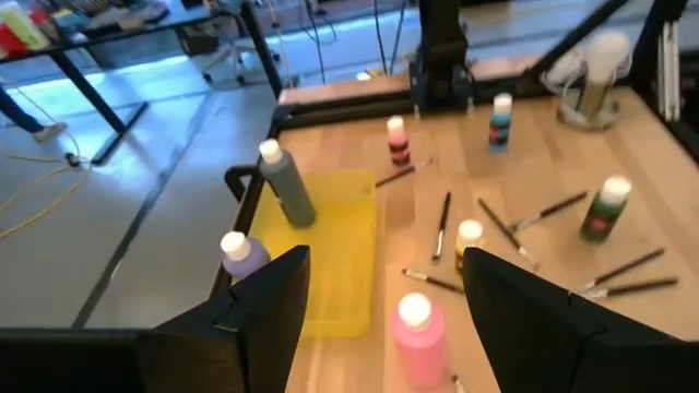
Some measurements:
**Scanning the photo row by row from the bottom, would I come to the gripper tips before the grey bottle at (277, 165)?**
Yes.

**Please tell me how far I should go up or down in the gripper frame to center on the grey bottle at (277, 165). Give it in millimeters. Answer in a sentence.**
In the gripper's own frame, the vertical correction needed to align with the grey bottle at (277, 165) is 69 mm down.

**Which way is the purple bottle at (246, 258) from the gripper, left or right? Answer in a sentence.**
Horizontally, the purple bottle at (246, 258) is offset from the gripper to the left.

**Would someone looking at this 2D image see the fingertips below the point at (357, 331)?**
No.

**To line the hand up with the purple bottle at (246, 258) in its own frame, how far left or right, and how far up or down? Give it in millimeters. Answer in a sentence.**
To center the purple bottle at (246, 258) on the tool axis, the gripper moves 131 mm left and 141 mm down.

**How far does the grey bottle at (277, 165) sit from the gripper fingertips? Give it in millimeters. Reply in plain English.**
Straight-line range from the fingertips to the grey bottle at (277, 165): 415 mm.

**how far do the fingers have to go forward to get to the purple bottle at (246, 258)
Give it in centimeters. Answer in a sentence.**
The fingertips would draw even with the purple bottle at (246, 258) after a forward move of 25.4 cm.

